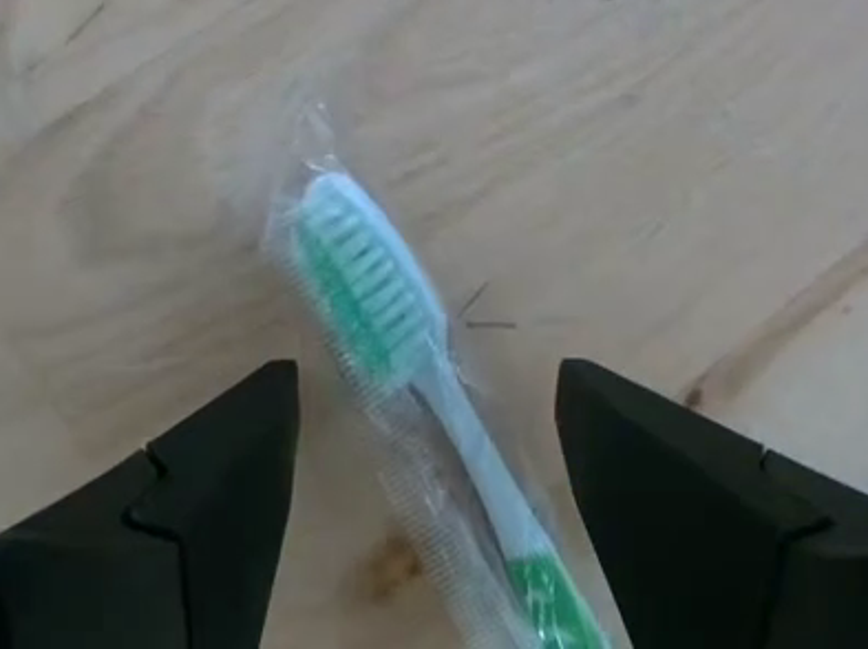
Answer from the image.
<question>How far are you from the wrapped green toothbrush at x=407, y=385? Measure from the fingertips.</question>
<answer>0.003 m.</answer>
